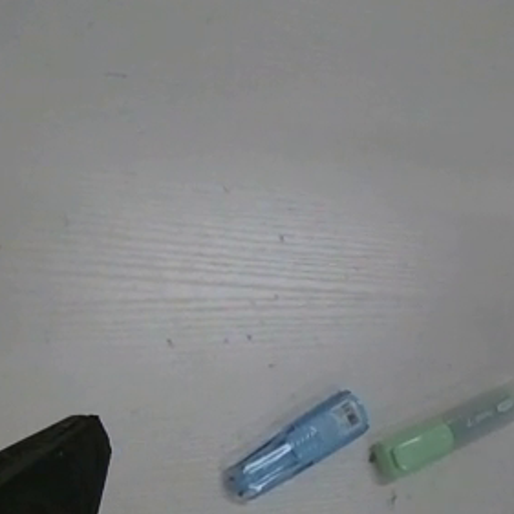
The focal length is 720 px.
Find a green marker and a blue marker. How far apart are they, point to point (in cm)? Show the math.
Green marker: at (421, 443), depth ≈ 41.1 cm
Blue marker: at (335, 423), depth ≈ 39.0 cm
Offset in the image plane ≈ 5.1 cm
Depth offset = 41.1 - 39.0 = 2.1 cm
Distance = √(offset in the image plane² + depth offset²) = √(5.1² + 2.1²) = 5.5 cm
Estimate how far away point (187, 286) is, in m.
0.381
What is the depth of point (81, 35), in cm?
37.7
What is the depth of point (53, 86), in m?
0.367
